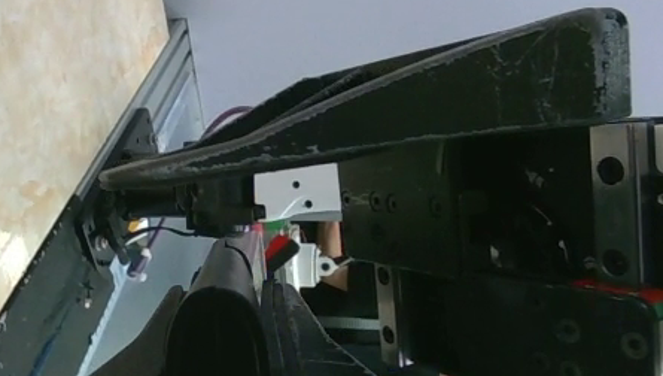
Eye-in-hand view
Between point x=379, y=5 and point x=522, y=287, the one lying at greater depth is point x=379, y=5.
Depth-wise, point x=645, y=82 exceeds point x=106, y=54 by 0.28 m.
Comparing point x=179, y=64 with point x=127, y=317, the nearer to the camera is point x=127, y=317.
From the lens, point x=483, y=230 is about 0.18 m away.
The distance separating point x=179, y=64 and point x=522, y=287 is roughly 0.71 m.
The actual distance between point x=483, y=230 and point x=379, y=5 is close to 0.67 m.
